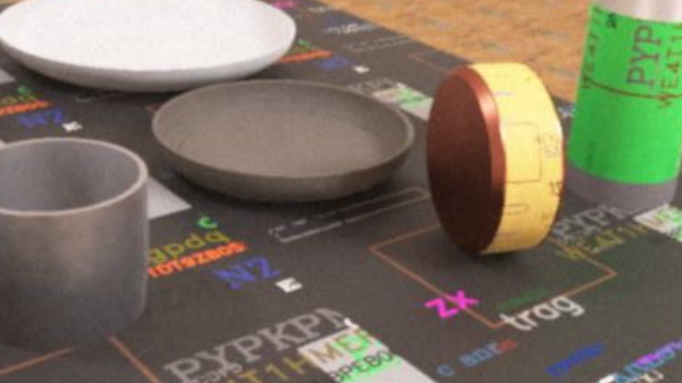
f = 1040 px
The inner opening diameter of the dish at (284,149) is 13.0cm.
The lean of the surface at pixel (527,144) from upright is 31°.
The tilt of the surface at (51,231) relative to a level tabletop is 90°.
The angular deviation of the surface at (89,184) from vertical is 1°.
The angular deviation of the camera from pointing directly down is 65°.
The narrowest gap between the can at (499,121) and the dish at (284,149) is 1.9cm.
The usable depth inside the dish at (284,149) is 1.7cm.
